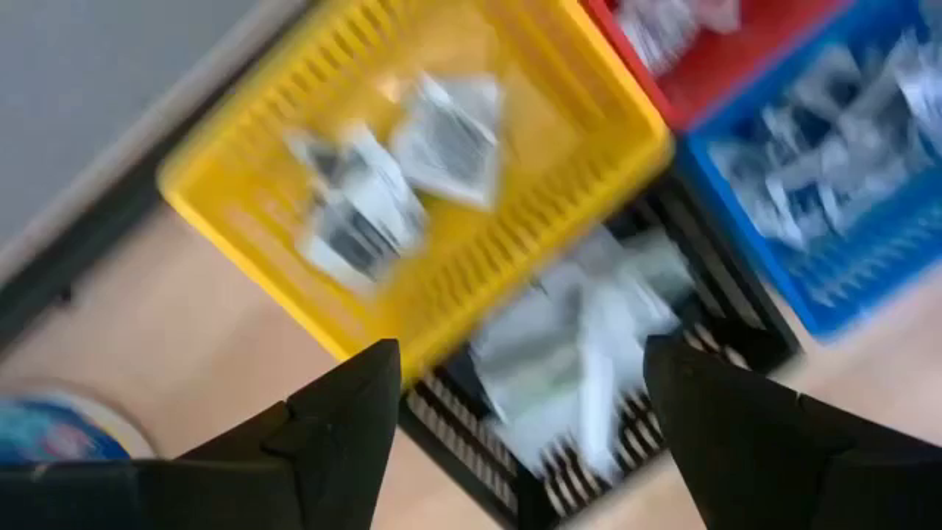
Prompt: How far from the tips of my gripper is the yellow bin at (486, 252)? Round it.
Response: 11 centimetres

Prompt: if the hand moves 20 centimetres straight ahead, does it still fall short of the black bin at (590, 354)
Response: No

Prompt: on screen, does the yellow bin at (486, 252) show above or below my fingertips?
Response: Above

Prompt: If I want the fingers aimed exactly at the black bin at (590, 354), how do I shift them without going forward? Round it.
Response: Right 4 centimetres and down 5 centimetres

